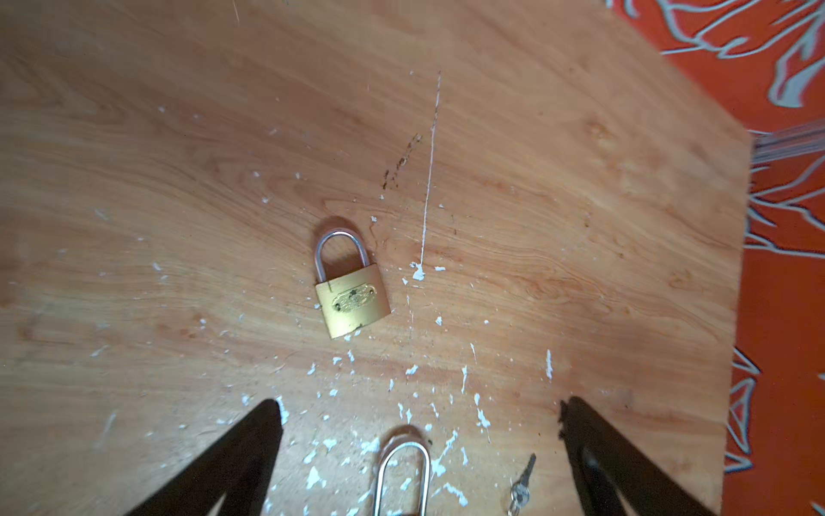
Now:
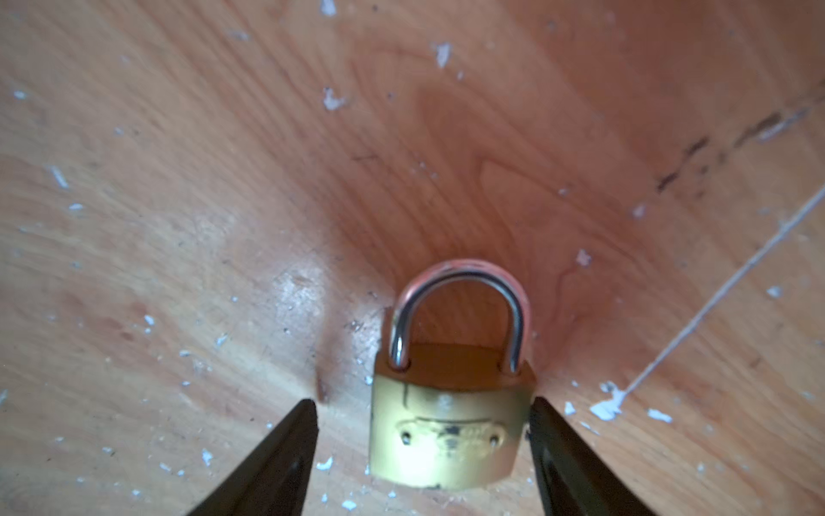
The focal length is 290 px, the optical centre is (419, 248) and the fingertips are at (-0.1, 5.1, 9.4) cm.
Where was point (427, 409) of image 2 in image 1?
[340, 286]
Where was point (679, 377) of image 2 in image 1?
[435, 249]
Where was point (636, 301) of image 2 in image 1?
[401, 226]
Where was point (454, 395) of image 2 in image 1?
[345, 276]
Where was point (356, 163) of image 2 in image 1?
[281, 217]
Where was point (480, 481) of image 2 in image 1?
[374, 315]
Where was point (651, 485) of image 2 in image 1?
[460, 304]
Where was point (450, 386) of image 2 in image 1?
[342, 275]
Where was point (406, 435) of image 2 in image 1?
[337, 305]
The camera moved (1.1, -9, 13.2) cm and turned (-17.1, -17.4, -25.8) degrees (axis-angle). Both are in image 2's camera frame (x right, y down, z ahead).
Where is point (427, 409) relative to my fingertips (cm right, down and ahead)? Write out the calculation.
Same point in image 1: (340, 286)
Lens distortion: small
Without the rotation = (340, 286) rotated by (17.1, 17.4, 25.8) degrees = (438, 183)
Disparity in y = 183 - 409 = -226 px
Pixels from centre = 183 - 248 = -65 px
Depth = (focal length * move down - pixels from centre * move ahead) / disparity = (290 * (-9) - (-65) * 13.2) / (-226) = (-2610 - (-858)) / (-226) = -1752 / (-226) = 7.8 cm
Right of the camera ≈ 0.2 cm
Down from the camera ≈ 4.0 cm
Offset = (right, down, depth) - fingertips = (0.2, 4.0, 7.8) - (-0.1, 5.1, 9.4) = (0.3, -1.1, -1.6) cm
If I closed now, would that point be between the fingertips? maybe
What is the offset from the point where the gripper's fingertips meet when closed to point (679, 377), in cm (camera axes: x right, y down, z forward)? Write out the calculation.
Same point in image 1: (435, 249)
Lens distortion: small
Without the rotation = (435, 249) rotated by (17.1, 17.4, 25.8) degrees = (546, 189)
Disparity in y = 189 - 377 = -188 px
Pixels from centre = 189 - 248 = -59 px
Depth = (focal length * move down - pixels from centre * move ahead) / disparity = (290 * (-9) - (-59) * 13.2) / (-188) = (-2610 - (-778.8)) / (-188) = -1831.2 / (-188) = 9.7 cm
Right of the camera ≈ 8.8 cm
Down from the camera ≈ 4.1 cm
Offset = (right, down, depth) - fingertips = (8.8, 4.1, 9.7) - (-0.1, 5.1, 9.4) = (8.9, -1.0, 0.3) cm
If I closed now, would that point be between the fingertips? no
